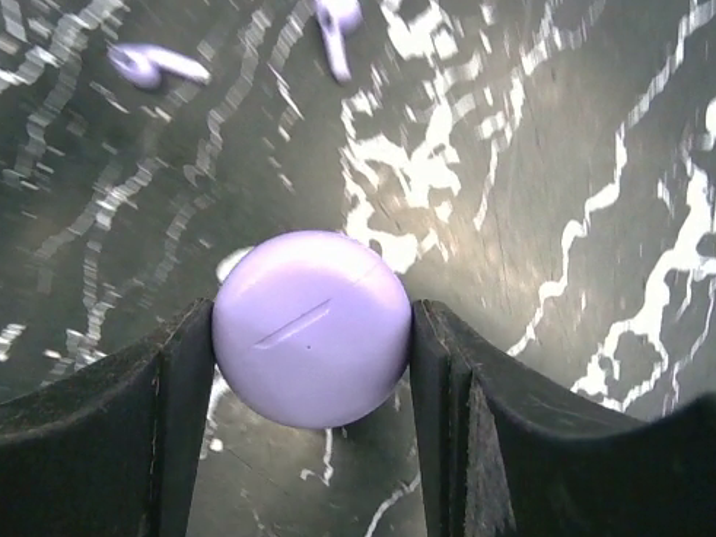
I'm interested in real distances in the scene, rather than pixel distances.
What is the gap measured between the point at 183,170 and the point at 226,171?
0.056 ft

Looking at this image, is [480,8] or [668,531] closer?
[668,531]

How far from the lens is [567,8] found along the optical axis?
21.6 centimetres

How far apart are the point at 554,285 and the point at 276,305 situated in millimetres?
125

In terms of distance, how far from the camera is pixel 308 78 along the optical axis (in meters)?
0.217

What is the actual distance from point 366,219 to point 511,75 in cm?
7.8

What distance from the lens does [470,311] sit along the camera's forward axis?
0.708ft

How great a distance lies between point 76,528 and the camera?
67mm

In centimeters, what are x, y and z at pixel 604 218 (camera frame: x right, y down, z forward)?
(9.2, -1.9, 21.5)

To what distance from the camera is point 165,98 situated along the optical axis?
218mm

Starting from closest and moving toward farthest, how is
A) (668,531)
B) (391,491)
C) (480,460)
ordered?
(668,531) < (480,460) < (391,491)

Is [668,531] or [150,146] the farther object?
[150,146]

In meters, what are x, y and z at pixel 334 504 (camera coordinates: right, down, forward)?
(-0.009, 0.087, 0.216)

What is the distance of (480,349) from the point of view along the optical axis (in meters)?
0.106

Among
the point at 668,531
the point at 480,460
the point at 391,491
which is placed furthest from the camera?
the point at 391,491

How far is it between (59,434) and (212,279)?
0.515 feet

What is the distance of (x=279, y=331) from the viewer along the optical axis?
0.132m

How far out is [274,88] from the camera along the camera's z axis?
21.7cm

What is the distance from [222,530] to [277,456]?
0.114 ft

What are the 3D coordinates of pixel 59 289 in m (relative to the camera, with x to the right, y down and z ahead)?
(-0.115, 0.008, 0.218)

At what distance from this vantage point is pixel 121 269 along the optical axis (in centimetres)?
21.8

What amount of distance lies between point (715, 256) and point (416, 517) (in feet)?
0.484

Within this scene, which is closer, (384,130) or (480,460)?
(480,460)
